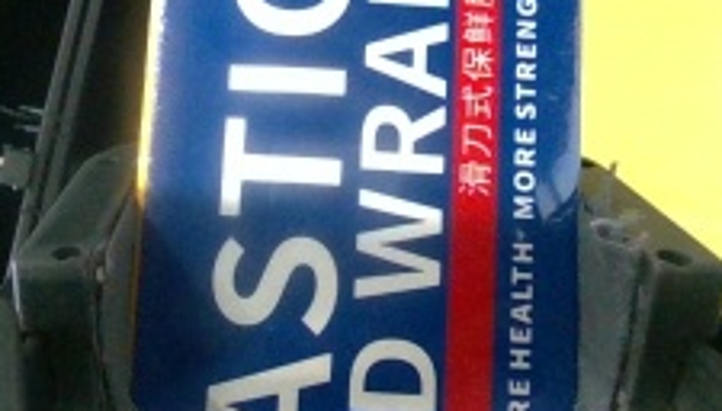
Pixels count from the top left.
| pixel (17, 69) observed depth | 816 millimetres. |
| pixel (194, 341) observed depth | 81 millimetres. |
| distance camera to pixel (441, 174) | 84 millimetres. |
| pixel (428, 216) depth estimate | 84 millimetres. |
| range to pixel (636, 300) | 76 millimetres. |
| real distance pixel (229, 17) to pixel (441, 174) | 31 millimetres. |
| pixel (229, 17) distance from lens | 82 millimetres. |
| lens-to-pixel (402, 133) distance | 84 millimetres. |
